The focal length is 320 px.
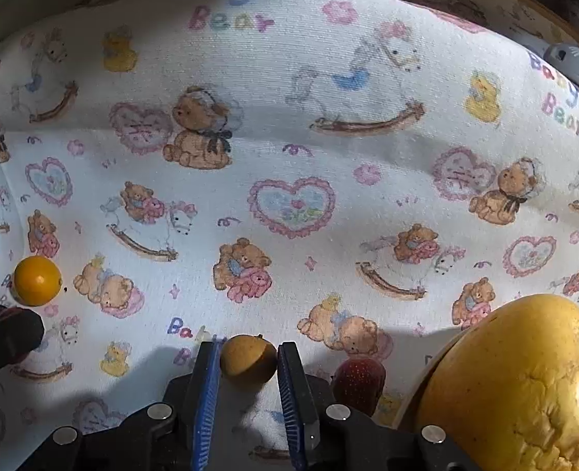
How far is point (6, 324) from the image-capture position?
0.086 metres

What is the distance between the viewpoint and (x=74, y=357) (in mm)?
122

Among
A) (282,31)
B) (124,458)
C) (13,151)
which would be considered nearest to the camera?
(124,458)

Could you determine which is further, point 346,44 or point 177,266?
point 177,266

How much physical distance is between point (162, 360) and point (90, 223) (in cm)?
8.6

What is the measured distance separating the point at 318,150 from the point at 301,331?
0.284ft

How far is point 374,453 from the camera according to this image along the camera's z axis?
60 mm

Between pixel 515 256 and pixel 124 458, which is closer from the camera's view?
pixel 124 458

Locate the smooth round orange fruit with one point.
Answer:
(37, 281)

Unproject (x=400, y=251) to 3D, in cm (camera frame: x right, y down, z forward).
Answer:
(5.3, 0.6, 14.4)

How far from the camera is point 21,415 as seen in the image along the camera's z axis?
3.58 inches

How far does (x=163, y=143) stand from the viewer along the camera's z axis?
0.119 m

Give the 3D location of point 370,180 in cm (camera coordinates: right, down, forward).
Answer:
(3.3, -2.2, 12.2)

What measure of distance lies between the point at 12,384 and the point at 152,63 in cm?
16.6

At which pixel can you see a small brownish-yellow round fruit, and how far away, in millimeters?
(248, 360), 117 millimeters

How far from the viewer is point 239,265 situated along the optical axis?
15.6 centimetres

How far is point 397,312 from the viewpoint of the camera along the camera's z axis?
0.517ft

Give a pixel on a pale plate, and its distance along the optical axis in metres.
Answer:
(409, 410), 0.098 metres

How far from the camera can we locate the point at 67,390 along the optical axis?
108mm

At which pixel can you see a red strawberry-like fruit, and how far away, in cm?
(359, 381), 11.3 cm

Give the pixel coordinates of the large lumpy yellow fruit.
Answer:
[526,407]

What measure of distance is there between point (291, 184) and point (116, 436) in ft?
0.355
